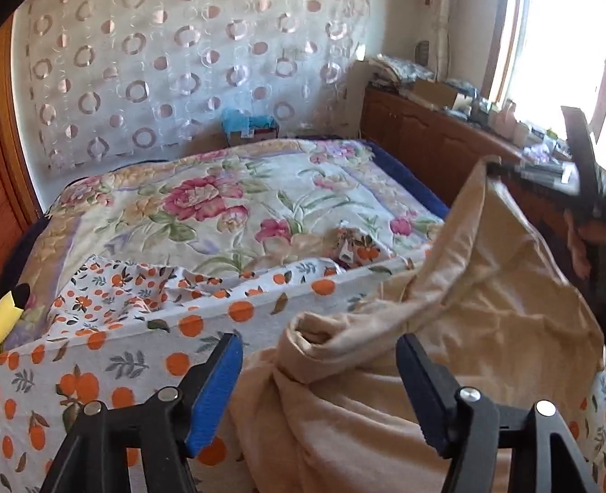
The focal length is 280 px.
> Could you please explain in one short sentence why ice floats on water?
Ice floats because it is less dense than liquid water.
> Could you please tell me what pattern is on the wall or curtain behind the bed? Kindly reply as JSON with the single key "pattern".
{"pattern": "circles and rings"}
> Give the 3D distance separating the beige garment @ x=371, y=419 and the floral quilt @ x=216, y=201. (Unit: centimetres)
Straight line: 77.5 cm.
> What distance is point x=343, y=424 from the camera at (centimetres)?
Maybe 12.2 cm.
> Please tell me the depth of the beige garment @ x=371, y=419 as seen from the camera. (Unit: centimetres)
Somewhere near 12.2 cm.
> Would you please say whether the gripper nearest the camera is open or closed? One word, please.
Open
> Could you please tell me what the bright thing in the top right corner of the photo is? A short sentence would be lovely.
It is a window with daylight coming through it.
